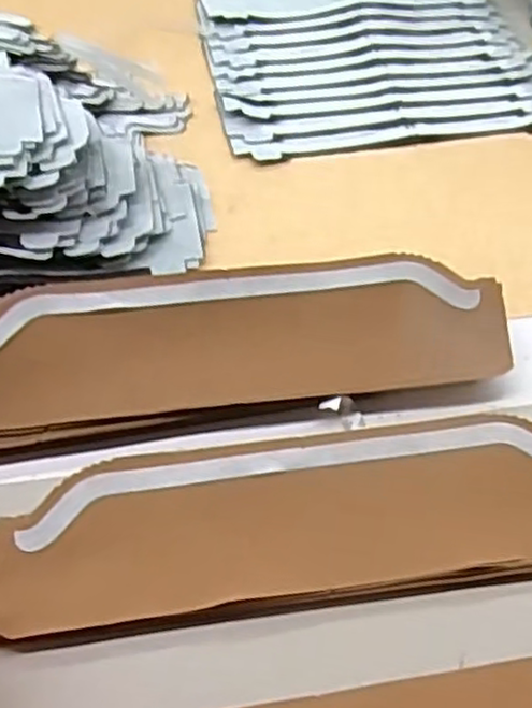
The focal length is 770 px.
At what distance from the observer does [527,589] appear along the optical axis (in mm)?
483

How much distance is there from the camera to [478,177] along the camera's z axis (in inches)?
30.21

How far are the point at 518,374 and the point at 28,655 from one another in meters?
0.404

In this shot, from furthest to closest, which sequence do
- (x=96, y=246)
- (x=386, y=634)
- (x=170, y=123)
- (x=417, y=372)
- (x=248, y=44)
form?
(x=248, y=44), (x=170, y=123), (x=96, y=246), (x=417, y=372), (x=386, y=634)

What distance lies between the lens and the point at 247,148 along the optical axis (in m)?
0.793

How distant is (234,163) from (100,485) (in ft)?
1.268

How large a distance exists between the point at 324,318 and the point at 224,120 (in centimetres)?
32.3

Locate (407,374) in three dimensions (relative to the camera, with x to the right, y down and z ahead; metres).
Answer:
(0.109, 0.016, 0.586)

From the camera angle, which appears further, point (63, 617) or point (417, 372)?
point (417, 372)

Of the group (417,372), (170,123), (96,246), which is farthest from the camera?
(170,123)

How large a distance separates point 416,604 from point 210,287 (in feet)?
0.922

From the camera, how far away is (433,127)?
81.3 centimetres

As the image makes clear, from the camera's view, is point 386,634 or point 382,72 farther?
point 382,72

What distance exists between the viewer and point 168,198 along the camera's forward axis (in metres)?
0.715

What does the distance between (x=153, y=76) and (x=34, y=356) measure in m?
0.413

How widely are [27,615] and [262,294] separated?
10.95 inches

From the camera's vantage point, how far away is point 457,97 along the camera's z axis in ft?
2.754

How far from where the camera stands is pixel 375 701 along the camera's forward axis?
0.444 meters

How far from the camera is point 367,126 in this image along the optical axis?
82.1 cm

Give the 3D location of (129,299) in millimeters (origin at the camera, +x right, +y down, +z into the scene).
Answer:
(-103, -41, 597)

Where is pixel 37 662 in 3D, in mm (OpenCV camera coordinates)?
(-137, 185, 466)

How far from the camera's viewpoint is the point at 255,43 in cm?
91.1

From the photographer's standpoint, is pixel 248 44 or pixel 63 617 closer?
pixel 63 617
